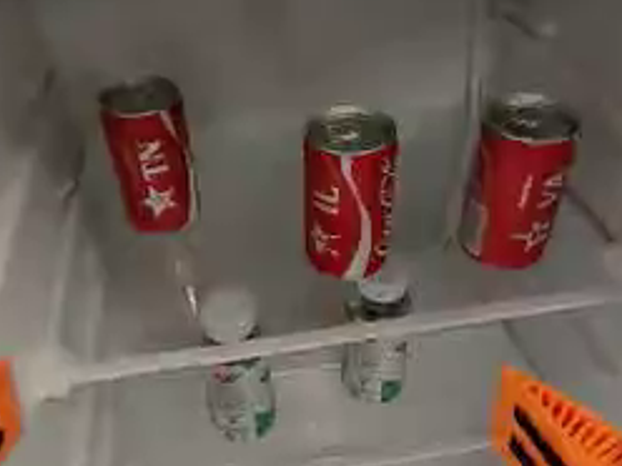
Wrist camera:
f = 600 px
1. How long is the red drink can at pixel (144,113) from one end to the other?
10.9 cm
2. Let me know the depth of the red drink can at pixel (144,113).
38.9 cm
3. Width across the red drink can at pixel (144,113), please.
5.3 cm
